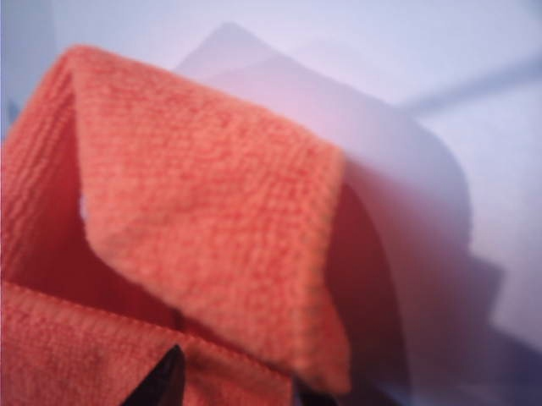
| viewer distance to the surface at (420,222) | 9 cm |
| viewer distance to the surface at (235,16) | 11 cm |
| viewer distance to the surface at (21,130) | 9 cm |
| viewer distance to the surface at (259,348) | 8 cm |
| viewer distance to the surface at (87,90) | 9 cm |
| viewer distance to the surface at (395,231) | 9 cm |
